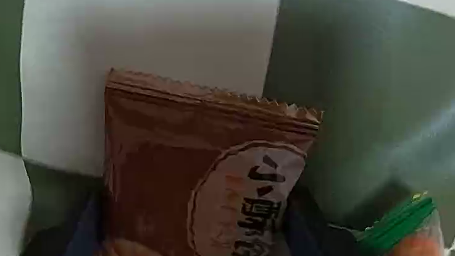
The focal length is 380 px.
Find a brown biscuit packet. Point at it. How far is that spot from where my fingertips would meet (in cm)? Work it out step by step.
Where the fingertips would meet: pixel (193, 197), depth ≈ 12.9 cm
Brown biscuit packet: pixel (202, 169), depth ≈ 10.4 cm
Forward = object depth − fingertip depth = 10.4 − 12.9 = -2.5 cm
Right of the fingertips ≈ 0.2 cm
Down from the fingertips ≈ -1.5 cm
Distance = √(forward² + right² + down²) = √((-2.5)² + 0.2² + (-1.5)²) = 2.9 cm
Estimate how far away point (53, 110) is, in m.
0.125
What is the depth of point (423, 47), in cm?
9.8
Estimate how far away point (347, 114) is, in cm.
10.5
